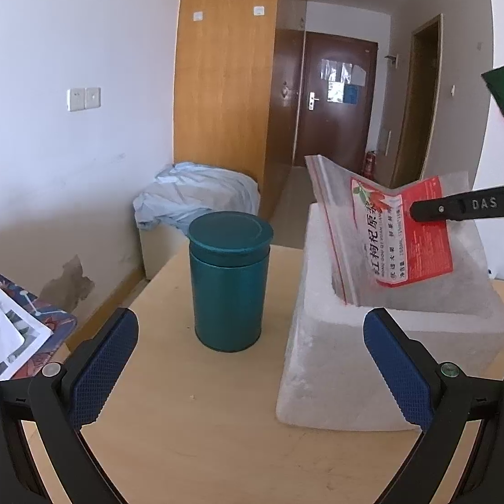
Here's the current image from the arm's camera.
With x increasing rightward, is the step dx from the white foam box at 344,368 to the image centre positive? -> No
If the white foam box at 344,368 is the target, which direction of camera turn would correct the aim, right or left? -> Right
